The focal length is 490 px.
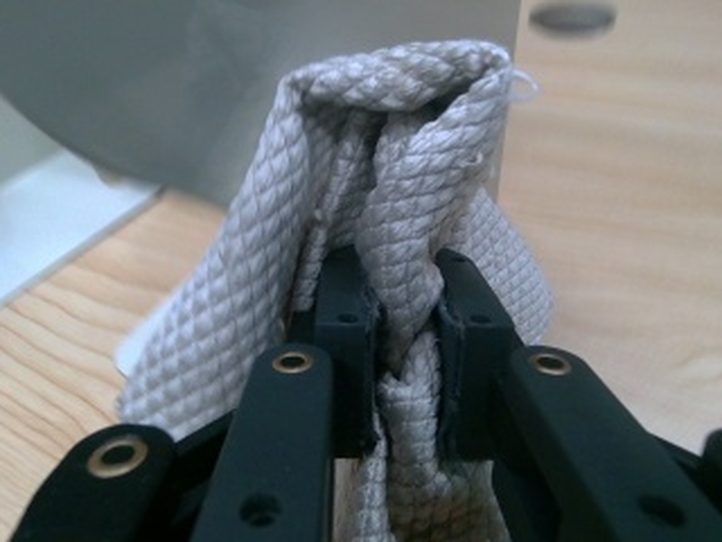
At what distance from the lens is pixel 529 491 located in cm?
6.7

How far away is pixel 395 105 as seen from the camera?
8.9 cm

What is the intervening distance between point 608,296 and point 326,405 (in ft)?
0.451

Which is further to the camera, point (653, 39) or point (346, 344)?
point (653, 39)

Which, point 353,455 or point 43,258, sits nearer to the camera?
point 353,455

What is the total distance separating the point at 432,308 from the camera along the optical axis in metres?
0.089

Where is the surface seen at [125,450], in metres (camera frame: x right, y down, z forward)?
(-0.029, 0.022, 0.060)

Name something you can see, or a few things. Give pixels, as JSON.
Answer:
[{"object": "bunched grey quilted cloth", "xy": [407, 159]}]

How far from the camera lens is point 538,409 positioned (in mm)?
62

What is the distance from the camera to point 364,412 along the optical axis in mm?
78

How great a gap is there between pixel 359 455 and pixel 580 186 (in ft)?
0.549

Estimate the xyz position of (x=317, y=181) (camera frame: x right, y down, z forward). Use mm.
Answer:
(-9, -18, 97)

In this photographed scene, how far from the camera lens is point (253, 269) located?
0.092m

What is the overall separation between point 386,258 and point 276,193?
0.079 feet

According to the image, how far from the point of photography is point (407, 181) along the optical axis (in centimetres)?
8.5

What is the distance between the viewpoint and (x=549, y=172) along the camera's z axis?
0.211 metres

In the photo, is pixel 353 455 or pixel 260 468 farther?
pixel 353 455

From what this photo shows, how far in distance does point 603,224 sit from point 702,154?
0.205ft
